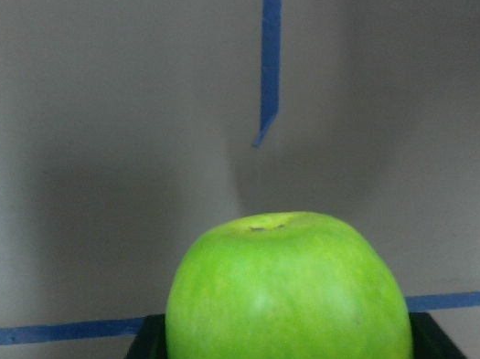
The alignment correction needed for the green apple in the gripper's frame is 0.1 cm to the left and 1.5 cm up.
